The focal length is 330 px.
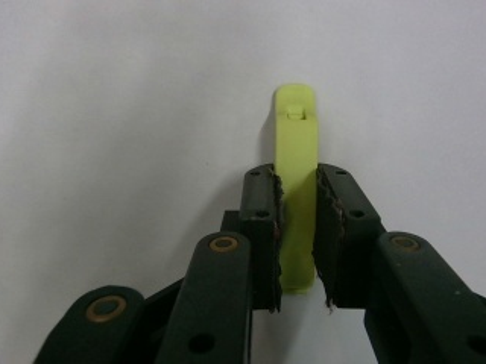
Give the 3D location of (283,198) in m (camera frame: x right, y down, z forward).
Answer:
(0.011, 0.004, 0.088)

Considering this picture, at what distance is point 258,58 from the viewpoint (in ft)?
0.361

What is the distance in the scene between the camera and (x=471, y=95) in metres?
0.111

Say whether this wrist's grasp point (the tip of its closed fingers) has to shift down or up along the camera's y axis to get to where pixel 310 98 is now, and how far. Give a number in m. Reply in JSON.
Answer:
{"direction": "up", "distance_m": 0.033}

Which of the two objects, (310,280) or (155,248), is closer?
(310,280)

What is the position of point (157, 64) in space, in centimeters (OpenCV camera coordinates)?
(-2.8, -3.9, 11.0)

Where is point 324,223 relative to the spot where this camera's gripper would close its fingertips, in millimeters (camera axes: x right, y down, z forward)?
(3, 3, -31)

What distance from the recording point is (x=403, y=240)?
0.226ft

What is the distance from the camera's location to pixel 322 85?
11.0 cm

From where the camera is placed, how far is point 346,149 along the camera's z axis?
0.362ft

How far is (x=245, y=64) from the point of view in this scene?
0.361ft

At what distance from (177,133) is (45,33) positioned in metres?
0.053

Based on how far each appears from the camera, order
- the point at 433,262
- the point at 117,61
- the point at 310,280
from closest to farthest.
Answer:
the point at 433,262 < the point at 310,280 < the point at 117,61

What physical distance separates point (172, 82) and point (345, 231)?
2.92 inches

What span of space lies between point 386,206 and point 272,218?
2.28 inches

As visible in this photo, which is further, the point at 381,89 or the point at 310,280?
the point at 381,89

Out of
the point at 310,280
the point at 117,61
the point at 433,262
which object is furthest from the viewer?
the point at 117,61

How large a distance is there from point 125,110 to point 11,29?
0.043 metres

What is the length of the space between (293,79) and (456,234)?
79mm

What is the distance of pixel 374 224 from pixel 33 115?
0.107 metres

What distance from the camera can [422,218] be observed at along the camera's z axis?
0.111m

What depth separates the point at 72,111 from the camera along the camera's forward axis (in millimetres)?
109

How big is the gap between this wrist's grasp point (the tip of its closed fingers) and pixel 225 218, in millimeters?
32

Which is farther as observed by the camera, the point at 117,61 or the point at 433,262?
the point at 117,61

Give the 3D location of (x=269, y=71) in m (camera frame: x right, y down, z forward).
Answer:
(0.009, -0.037, 0.110)

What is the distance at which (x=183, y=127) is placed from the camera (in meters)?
0.110

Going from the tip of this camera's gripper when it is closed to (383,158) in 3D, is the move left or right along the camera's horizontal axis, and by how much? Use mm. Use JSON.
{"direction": "right", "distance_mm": 31}
